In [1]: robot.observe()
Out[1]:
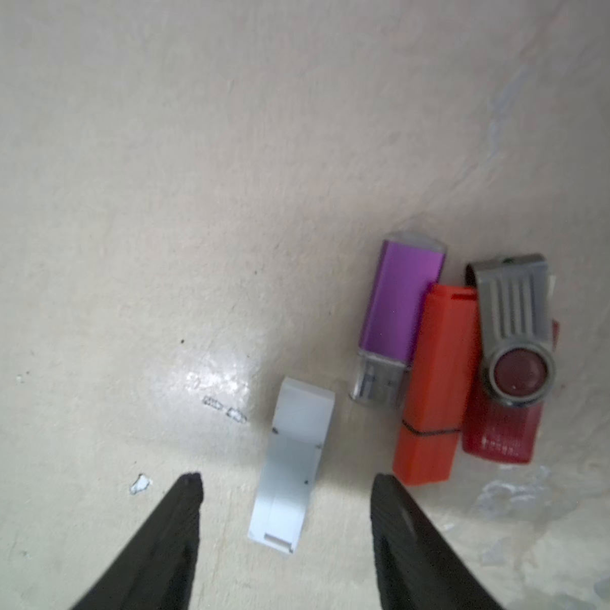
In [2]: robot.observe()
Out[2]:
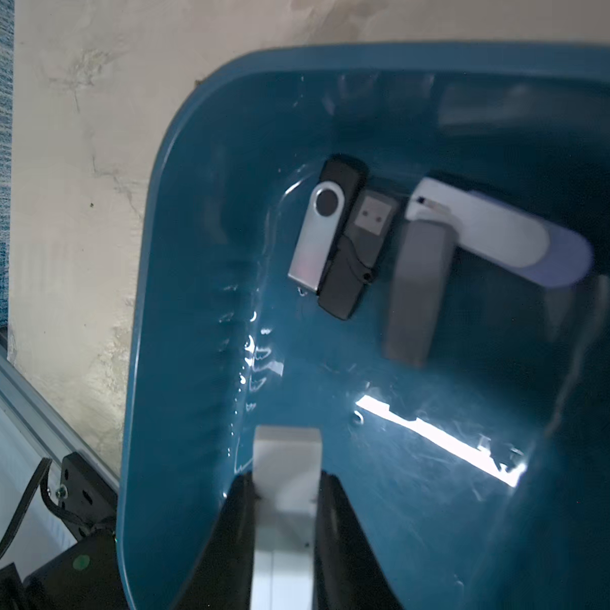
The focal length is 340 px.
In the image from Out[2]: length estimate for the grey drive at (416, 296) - 5.3 cm
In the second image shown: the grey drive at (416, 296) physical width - 1.9 cm
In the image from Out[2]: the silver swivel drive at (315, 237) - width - 1.8 cm
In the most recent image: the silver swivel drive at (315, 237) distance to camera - 15.5 cm
